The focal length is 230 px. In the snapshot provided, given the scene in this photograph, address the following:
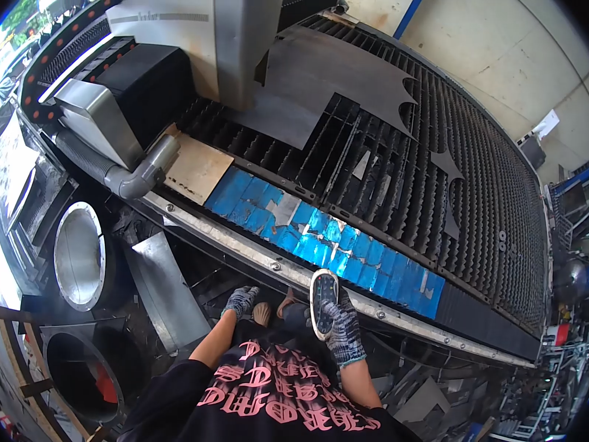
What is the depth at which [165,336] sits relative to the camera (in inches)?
42.65

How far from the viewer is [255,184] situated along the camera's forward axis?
2.863 ft

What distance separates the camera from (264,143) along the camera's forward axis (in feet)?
3.08

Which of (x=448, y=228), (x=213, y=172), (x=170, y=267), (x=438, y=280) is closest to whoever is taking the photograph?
(x=213, y=172)

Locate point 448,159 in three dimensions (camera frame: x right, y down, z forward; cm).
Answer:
(102.0, -40.5, 120.0)

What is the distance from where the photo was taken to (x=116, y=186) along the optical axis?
608mm

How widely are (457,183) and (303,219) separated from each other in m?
1.08

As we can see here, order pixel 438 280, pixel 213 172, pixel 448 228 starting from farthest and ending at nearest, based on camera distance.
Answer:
pixel 448 228, pixel 438 280, pixel 213 172

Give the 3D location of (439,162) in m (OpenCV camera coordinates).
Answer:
(0.907, -0.367, 1.166)

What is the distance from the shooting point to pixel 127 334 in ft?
3.77

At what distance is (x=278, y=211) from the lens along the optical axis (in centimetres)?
85.5

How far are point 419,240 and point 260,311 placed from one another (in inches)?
39.78

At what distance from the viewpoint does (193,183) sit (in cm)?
78.0

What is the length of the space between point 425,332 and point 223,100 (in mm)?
1309

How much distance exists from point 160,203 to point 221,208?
253 mm

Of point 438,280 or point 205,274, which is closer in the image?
point 438,280

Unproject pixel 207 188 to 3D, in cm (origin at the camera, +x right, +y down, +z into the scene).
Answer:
(-31.8, -12.2, 78.5)

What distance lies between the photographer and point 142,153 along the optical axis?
2.174 ft

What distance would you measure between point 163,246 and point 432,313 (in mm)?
1672

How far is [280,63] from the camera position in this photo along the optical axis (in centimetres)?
107.1

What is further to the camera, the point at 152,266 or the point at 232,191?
the point at 152,266

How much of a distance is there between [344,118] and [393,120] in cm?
30.1

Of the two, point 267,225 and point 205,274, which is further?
point 205,274
